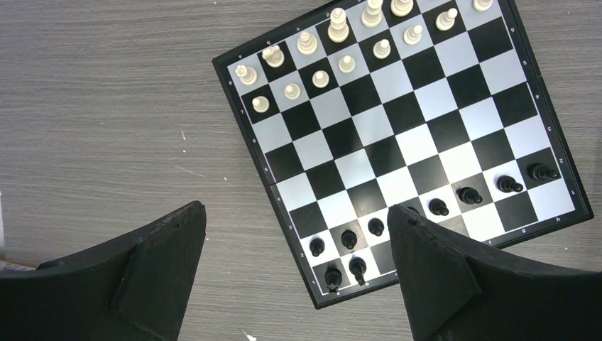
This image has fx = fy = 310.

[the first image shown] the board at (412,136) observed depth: 29.4 cm.
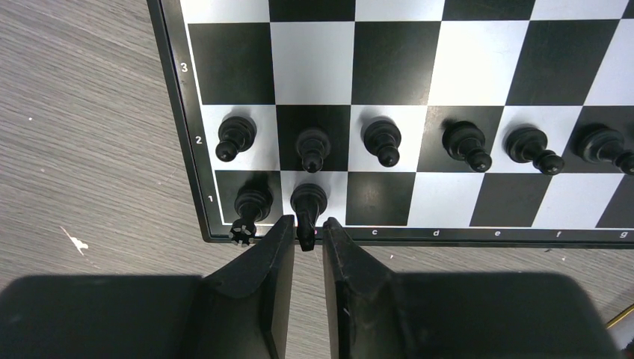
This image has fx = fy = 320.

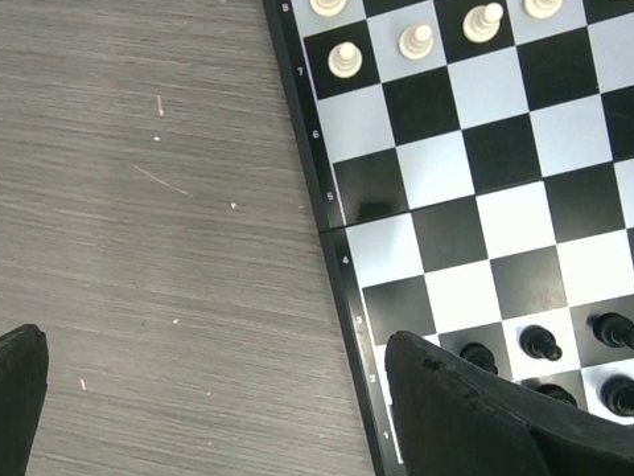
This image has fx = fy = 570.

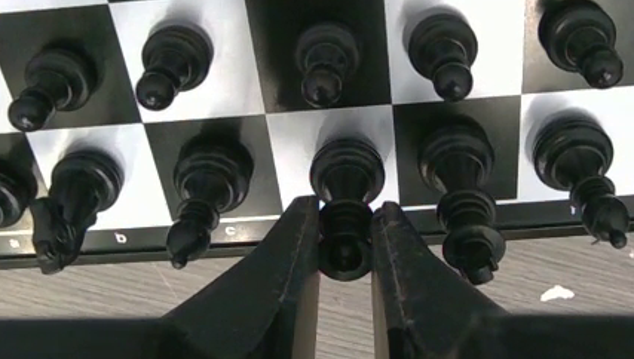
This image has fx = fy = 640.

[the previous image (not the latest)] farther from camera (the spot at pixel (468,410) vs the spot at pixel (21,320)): The spot at pixel (21,320).
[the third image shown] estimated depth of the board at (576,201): 29.5 cm.
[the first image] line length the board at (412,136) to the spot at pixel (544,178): 12.6 cm.
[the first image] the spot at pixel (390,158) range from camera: 29.9 cm.
